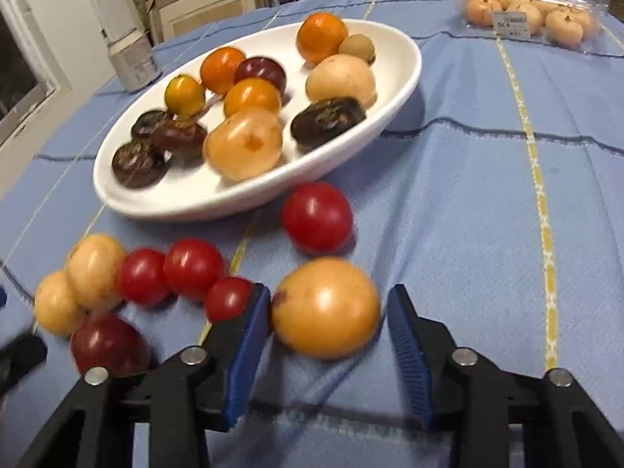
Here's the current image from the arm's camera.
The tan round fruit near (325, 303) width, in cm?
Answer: about 3.9 centimeters
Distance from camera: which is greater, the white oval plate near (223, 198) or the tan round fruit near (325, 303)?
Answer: the white oval plate
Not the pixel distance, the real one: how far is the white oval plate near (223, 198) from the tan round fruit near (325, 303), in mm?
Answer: about 65 millimeters
